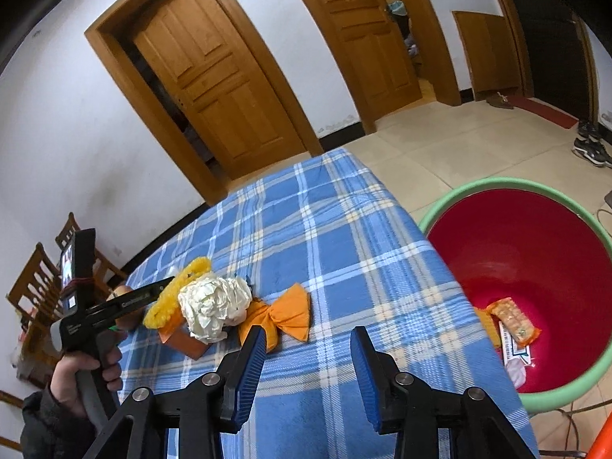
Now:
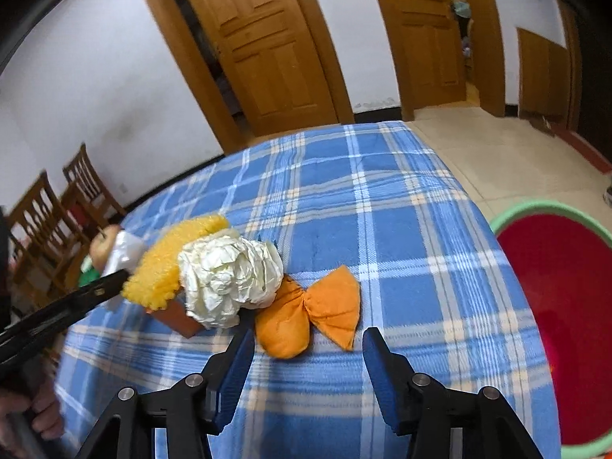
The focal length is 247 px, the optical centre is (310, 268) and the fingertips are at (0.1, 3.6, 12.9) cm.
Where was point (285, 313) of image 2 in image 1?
[255, 323]
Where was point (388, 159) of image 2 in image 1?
[328, 188]
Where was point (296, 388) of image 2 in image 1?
[273, 376]
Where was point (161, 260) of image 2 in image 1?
[167, 303]
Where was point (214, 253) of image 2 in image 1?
[200, 290]
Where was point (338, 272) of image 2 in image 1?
[293, 288]
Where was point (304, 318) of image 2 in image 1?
[270, 324]
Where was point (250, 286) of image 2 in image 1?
[227, 307]
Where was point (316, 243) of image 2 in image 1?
[278, 271]
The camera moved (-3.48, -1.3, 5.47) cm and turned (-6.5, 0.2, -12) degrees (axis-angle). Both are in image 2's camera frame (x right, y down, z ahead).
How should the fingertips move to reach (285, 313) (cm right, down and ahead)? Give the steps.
Match in image 1: (255, 323)
Lens distortion: small
Corrected for the turn = (255, 323) rotated by (6.5, -0.2, 12) degrees = (248, 282)
Shift in x = 248 - 285 = -37 px
Pixels from centre = 248 - 310 = -62 px
Depth = (focal length * move right - pixels from centre * move ahead) / shift = (247 * (-3.48) - (-62) * 5.47) / (-37) = (-859.56 - (-339.14)) / (-37) = -520.42 / (-37) = 14.1 cm
Right of the camera = (x - centre x) * depth / focal length = (285 - 310) * 14.1 / 247 = -1.4 cm
Down from the camera = (y - centre y) * depth / focal length = (313 - 268) * 14.1 / 247 = 2.6 cm
From the fingertips = (right, down, depth) - fingertips = (-1.4, 2.6, 14.1) - (0.1, 3.6, 12.9) = (-1.5, -1.0, 1.2) cm
Between the fingers? maybe
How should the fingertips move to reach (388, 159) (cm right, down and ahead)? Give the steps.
Match in image 1: (328, 188)
Lens distortion: too large to triangulate
Depth by eye ~ 22.9 cm
Right of the camera ~ 8.1 cm
Down from the camera ~ -11.3 cm
From the fingertips = (right, down, depth) - fingertips = (8.1, -11.3, 22.9) - (0.1, 3.6, 12.9) = (8.0, -14.9, 10.0) cm
Between the fingers? no
